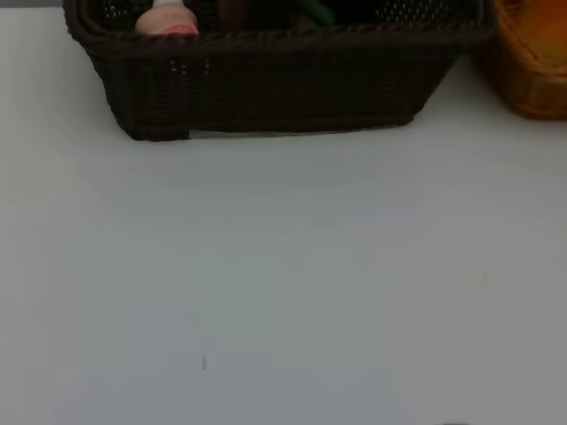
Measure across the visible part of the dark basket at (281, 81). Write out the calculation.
True size ≈ 25.6 cm
Opposite edges: (96, 71), (448, 71)
Size in pixels = 448 - 96 = 352 px
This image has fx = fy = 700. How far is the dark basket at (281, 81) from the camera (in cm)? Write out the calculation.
Depth = focal length · true size / size in pixels = 700 · 25.6 / 352 = 50.9 cm
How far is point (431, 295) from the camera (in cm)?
48.8
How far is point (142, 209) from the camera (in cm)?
51.9
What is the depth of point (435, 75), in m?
0.520
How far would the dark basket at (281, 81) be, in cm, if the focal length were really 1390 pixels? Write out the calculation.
Depth = focal length · true size / size in pixels = 1390 · 25.6 / 352 = 101.1 cm
